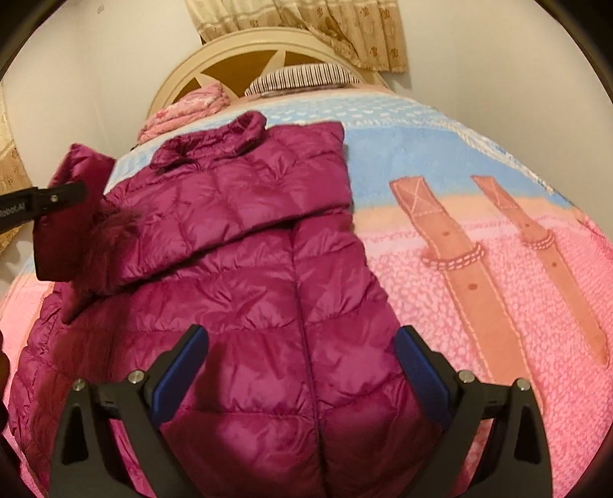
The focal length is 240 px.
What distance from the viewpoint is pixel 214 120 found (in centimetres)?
80.7

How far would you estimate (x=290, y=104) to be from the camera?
0.737 meters

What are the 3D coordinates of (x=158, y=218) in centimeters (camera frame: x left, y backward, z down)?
(14.1, -20.4, -4.2)

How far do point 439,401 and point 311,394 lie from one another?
0.194 feet

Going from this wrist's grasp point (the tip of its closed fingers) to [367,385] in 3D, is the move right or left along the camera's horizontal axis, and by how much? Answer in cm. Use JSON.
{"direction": "right", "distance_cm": 3.1}

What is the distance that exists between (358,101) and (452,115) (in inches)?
52.47

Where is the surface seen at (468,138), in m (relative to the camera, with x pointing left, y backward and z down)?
(-0.350, -0.343, -0.255)

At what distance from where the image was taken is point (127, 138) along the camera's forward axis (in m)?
1.450

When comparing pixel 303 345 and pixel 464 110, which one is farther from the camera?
pixel 464 110

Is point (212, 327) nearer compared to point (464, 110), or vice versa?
point (212, 327)

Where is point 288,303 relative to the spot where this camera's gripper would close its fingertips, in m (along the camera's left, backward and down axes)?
(0.007, -0.009, -0.011)

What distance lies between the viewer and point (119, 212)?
25.7 centimetres

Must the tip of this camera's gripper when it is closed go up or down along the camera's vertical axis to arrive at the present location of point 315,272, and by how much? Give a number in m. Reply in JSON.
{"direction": "up", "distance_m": 0.029}

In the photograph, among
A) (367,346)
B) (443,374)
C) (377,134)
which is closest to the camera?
(443,374)

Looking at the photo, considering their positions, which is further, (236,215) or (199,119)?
(199,119)

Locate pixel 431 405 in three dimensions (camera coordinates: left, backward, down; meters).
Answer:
(-0.048, -0.064, 0.053)

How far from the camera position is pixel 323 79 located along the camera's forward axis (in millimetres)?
983

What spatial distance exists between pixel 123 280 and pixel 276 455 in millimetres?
178

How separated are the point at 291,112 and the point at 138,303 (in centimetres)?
65.2

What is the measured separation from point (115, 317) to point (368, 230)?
0.226 meters

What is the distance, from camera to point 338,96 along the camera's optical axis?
76.9 centimetres

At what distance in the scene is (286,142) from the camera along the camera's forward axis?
0.862ft

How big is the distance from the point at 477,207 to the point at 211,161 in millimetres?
377

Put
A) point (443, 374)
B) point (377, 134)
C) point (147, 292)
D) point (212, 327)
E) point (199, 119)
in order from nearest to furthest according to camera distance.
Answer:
point (443, 374) → point (212, 327) → point (147, 292) → point (377, 134) → point (199, 119)

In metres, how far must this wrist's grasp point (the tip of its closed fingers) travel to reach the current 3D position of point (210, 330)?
0.056

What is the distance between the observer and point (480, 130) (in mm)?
1085

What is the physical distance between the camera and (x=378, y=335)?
11.2 centimetres
